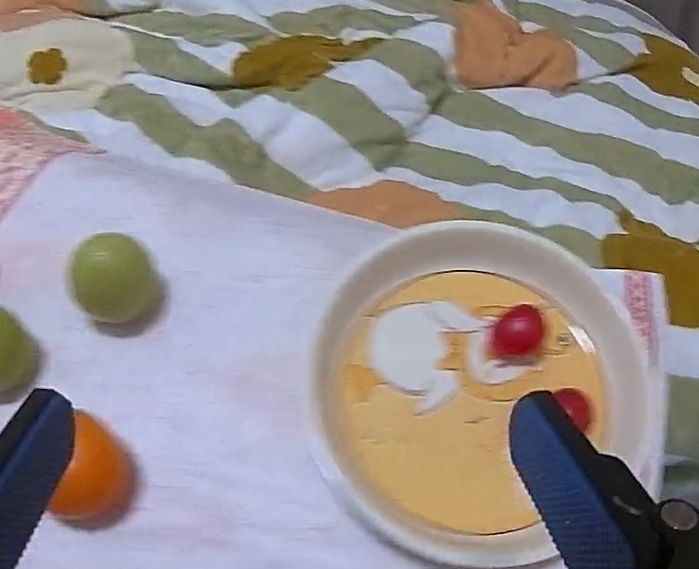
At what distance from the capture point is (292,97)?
63.8 cm

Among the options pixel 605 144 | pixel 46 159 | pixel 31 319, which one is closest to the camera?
pixel 31 319

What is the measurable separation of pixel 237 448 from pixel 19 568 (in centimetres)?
14.1

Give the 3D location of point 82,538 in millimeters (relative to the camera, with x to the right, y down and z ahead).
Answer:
(-135, 137, 244)

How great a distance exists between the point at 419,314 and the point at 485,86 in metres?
0.56

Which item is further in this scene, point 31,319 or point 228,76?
point 228,76

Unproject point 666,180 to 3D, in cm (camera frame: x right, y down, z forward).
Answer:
(44.6, -13.5, 67.1)

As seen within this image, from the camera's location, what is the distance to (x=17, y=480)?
0.252 ft

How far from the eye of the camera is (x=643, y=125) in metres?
0.73

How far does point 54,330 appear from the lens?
0.31 metres

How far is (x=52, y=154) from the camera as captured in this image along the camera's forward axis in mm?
392

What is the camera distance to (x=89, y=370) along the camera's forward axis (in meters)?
0.30

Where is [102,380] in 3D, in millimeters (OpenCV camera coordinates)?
(-142, 58, 295)

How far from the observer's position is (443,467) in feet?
0.92

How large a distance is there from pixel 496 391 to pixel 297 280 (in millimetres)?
138

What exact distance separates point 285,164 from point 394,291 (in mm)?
333

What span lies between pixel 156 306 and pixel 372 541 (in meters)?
0.19

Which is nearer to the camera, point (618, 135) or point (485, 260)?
point (485, 260)

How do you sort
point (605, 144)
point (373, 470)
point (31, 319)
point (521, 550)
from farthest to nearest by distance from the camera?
point (605, 144), point (31, 319), point (373, 470), point (521, 550)

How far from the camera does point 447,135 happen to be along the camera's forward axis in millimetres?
718

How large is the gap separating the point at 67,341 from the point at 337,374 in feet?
0.54

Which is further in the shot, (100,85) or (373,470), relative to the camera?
(100,85)

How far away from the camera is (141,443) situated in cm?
27.8
